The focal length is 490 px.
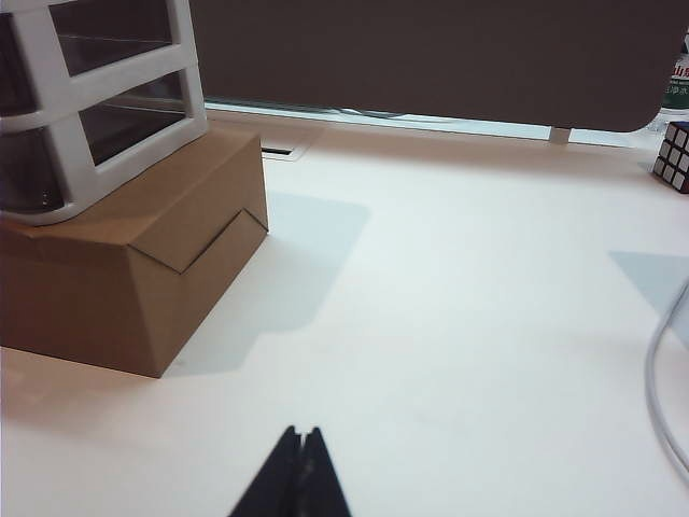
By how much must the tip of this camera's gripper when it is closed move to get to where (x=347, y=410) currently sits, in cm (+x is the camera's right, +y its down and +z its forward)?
(0.7, 4.8, 17.5)

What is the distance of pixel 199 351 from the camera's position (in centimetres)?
30.6

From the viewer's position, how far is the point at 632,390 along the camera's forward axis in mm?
289

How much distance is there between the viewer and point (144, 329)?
267 mm

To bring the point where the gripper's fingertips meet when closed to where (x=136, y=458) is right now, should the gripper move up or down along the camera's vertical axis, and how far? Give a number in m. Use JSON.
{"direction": "down", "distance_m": 0.063}

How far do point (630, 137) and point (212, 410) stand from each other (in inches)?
25.38

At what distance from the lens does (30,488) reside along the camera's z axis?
22.9cm

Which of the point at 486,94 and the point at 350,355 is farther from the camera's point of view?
the point at 486,94

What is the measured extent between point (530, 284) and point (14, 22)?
0.348 m

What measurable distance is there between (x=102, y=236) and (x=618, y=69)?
56.7 centimetres

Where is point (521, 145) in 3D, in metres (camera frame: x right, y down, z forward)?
(0.217, -0.141, 0.623)

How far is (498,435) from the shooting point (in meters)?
0.260

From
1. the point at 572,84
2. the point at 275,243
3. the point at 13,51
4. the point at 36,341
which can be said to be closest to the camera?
the point at 13,51

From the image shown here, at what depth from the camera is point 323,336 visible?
1.053 feet

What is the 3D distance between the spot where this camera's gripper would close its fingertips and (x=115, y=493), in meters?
0.181

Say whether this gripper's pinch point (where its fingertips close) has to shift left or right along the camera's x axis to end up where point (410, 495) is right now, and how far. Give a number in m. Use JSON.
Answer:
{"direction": "right", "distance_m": 0.037}

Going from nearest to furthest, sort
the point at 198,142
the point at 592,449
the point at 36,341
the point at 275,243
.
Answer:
the point at 592,449 → the point at 36,341 → the point at 198,142 → the point at 275,243

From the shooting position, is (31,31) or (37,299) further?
(37,299)

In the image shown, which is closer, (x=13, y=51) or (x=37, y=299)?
(x=13, y=51)

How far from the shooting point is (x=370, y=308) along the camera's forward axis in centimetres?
34.6

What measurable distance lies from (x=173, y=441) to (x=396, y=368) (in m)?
0.130

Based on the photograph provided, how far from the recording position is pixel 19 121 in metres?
0.224

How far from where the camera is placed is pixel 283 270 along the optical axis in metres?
0.381

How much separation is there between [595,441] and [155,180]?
29.1 cm

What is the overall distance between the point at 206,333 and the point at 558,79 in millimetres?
499

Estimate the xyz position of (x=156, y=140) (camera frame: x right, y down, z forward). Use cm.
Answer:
(-12.7, -7.6, 32.1)

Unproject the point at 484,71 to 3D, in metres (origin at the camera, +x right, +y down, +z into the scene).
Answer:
(0.162, -0.223, 0.593)
